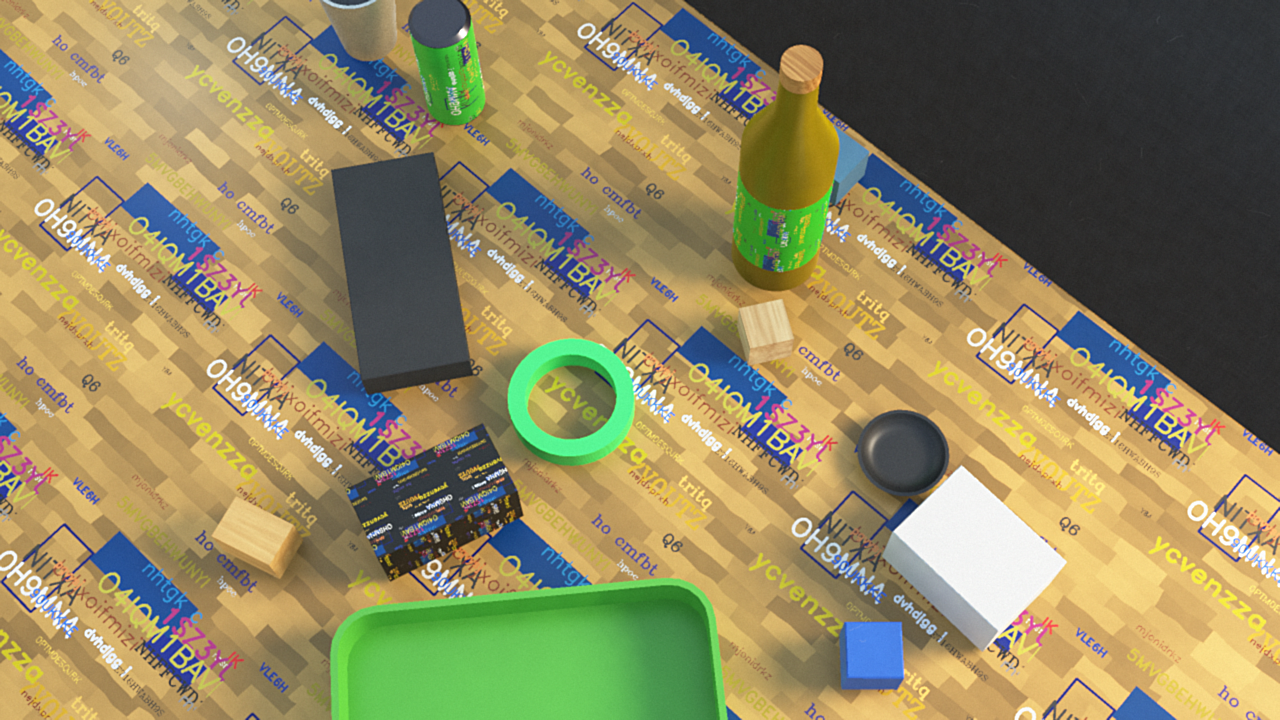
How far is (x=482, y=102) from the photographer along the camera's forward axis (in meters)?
1.526

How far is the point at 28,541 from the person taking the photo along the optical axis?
54.57 inches

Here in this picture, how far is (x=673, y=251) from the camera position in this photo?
1.482 meters

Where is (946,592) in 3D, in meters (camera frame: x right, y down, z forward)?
(0.237, 0.179, 1.311)

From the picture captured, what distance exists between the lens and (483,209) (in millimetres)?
1500

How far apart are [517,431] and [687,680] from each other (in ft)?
0.808

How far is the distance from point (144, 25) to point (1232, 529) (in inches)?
41.79

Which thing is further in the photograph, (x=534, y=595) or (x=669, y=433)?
(x=669, y=433)

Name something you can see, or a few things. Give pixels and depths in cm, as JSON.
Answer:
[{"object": "bowl", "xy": [903, 452], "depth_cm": 140.4}, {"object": "block", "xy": [257, 537], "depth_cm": 134.3}]

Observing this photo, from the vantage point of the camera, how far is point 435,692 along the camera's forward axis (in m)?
1.332

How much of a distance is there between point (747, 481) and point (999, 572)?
221mm

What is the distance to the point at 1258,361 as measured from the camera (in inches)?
74.90

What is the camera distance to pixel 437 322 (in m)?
1.420

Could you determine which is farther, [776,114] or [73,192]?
[73,192]

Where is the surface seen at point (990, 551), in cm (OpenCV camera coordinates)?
(26.9, 14.7, 130.4)

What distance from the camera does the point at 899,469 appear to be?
1.398 m

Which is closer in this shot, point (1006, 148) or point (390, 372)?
point (390, 372)

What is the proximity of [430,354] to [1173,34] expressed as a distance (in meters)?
0.768
